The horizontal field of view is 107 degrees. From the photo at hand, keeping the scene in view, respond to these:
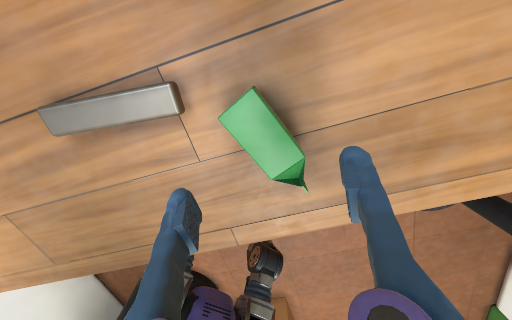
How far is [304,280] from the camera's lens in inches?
56.33

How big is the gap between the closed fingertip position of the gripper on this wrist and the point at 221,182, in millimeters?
169

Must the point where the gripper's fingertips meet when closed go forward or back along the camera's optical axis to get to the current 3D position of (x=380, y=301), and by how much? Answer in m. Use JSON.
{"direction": "back", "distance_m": 0.087}

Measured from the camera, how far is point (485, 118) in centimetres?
24.2

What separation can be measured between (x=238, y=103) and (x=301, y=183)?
0.128 metres

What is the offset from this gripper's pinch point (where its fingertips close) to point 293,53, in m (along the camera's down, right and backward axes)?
(-0.139, 0.037, -0.085)

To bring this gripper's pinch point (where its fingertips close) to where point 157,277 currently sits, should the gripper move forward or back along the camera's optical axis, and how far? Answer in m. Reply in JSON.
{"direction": "back", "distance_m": 0.057}

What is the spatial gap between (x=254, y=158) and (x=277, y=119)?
5.1 cm

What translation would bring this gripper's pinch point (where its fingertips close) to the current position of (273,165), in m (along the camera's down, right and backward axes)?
(-0.011, 0.014, -0.089)

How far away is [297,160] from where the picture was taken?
0.721ft

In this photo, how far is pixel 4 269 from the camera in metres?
0.392

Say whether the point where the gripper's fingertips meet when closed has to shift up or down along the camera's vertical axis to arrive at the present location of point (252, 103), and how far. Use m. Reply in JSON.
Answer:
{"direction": "up", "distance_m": 0.075}

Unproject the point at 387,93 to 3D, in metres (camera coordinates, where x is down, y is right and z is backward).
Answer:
(-0.081, 0.160, -0.234)

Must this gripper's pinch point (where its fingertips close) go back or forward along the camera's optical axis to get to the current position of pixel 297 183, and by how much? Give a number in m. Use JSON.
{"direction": "forward", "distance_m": 0.104}

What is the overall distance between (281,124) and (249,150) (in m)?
0.046

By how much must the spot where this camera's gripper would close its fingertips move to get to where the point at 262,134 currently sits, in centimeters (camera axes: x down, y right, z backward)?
(-4.5, 0.1, -7.4)

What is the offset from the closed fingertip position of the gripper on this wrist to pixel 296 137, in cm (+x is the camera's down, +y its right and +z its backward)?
(-4.8, 4.9, -12.5)

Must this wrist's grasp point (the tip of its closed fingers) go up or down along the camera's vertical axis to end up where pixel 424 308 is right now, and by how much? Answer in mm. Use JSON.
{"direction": "down", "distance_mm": 18}

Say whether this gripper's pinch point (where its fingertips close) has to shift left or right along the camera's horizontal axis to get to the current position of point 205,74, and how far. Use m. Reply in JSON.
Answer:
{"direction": "left", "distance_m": 0.067}

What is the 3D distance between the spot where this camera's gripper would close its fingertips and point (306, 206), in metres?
0.195
